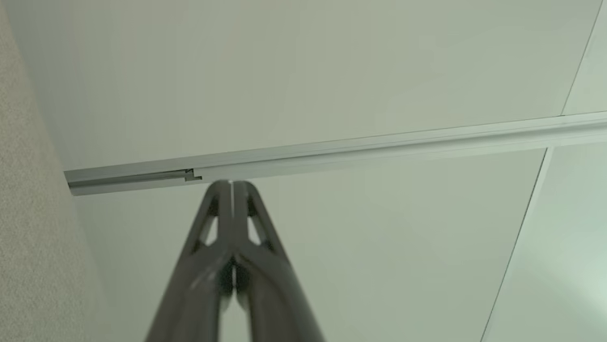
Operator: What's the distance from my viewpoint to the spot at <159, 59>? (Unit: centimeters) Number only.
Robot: 62.6
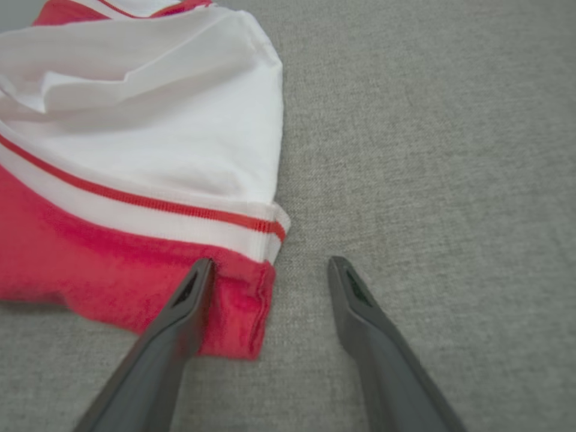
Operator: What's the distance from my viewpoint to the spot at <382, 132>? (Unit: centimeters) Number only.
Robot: 12.0
